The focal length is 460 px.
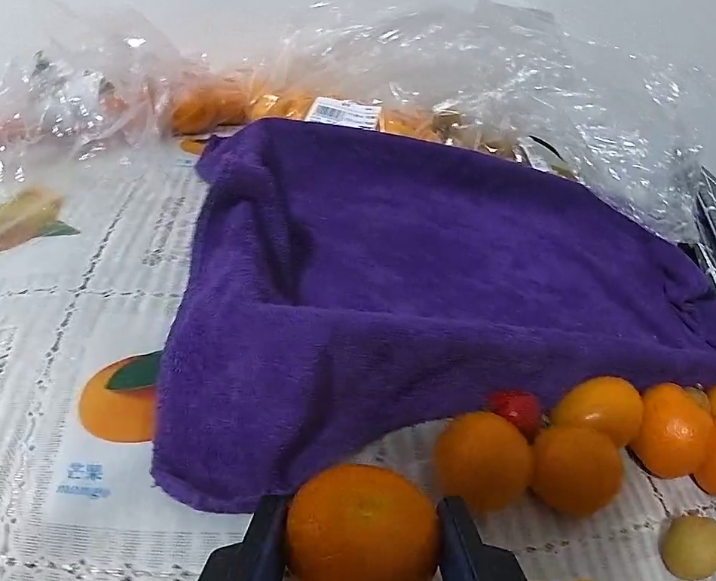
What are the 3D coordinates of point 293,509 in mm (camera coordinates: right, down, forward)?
(-16, 52, 102)

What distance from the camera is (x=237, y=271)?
0.153 metres

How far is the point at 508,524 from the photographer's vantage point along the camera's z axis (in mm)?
134

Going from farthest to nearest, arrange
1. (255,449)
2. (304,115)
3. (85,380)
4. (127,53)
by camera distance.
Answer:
(304,115) > (127,53) > (85,380) > (255,449)

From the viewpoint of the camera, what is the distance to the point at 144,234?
0.732 ft

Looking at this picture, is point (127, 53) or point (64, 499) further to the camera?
point (127, 53)

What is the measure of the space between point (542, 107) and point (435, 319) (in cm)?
33.2

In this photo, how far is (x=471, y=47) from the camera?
404 millimetres

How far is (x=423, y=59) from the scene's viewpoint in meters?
0.405

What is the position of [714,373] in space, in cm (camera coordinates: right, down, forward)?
(19.0, 3.3, 19.2)

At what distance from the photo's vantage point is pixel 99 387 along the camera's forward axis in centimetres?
14.1

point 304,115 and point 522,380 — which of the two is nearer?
point 522,380

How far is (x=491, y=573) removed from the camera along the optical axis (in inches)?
2.94

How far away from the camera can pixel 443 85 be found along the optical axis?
0.410 metres

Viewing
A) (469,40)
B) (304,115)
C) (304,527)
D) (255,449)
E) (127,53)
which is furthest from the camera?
(469,40)

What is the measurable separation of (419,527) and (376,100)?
0.364 m

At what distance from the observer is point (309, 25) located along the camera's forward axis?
386 mm

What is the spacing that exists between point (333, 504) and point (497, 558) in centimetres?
4.0

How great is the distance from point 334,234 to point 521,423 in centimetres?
14.1

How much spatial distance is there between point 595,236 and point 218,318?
0.314m

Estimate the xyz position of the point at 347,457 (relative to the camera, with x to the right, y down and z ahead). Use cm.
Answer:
(-0.3, 5.4, 14.2)

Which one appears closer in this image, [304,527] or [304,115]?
[304,527]

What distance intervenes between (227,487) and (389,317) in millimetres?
71
